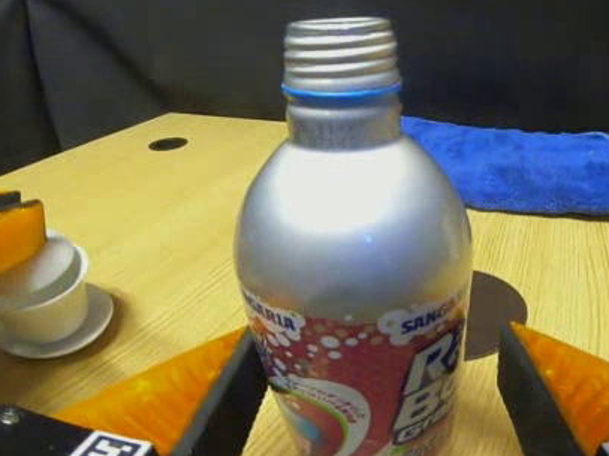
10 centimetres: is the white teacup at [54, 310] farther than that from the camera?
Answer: Yes.
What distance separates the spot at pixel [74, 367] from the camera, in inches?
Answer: 10.2 inches.
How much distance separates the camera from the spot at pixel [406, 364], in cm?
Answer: 11.3 centimetres.
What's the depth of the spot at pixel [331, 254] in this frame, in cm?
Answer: 9.8 centimetres.
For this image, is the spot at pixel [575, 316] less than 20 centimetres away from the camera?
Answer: No.
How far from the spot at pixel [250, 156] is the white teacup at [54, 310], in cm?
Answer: 32.8 centimetres.
